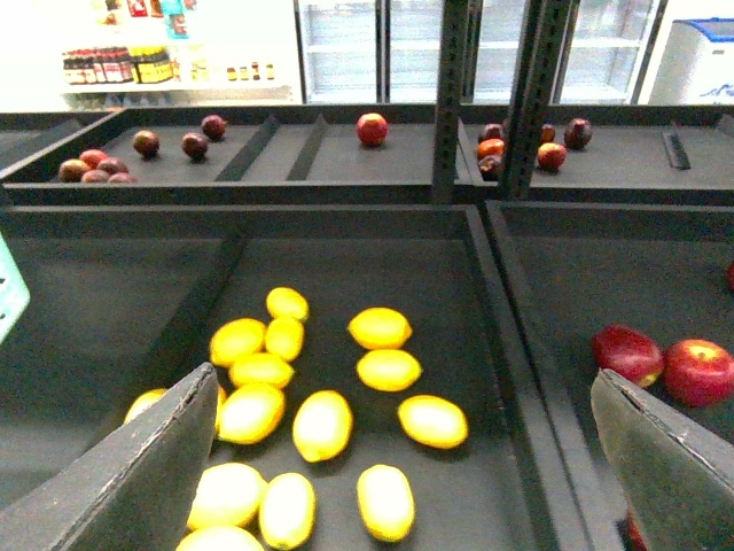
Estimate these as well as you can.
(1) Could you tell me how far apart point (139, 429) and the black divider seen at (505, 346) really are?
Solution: 56.8cm
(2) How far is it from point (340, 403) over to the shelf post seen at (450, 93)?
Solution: 57.0cm
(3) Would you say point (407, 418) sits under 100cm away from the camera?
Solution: Yes
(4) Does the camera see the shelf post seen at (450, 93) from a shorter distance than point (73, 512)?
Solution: No
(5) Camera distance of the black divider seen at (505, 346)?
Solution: 59.7cm
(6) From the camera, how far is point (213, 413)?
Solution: 9.8cm
